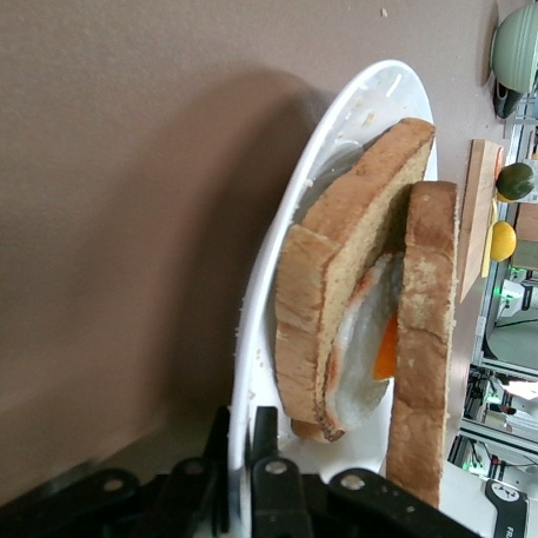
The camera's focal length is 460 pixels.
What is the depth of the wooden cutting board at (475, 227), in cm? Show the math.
Physical span: about 23.8 cm
Endpoints: (465, 295), (488, 141)
Span in the image = sqrt((488 - 465)^2 + (295 - 141)^2) = 156 px
Distance = focal length * physical span / span in the image = 460 * 23.8 / 156 = 70.2 cm
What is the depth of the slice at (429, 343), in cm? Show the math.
Physical span: about 1.8 cm
Endpoints: (399, 341), (450, 345)
Span in the image = sqrt((450 - 399)^2 + (345 - 341)^2) = 51 px
Distance = focal length * physical span / span in the image = 460 * 1.8 / 51 = 16.2 cm
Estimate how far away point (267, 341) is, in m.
0.164
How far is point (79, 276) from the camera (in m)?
0.107
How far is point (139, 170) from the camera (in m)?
0.117
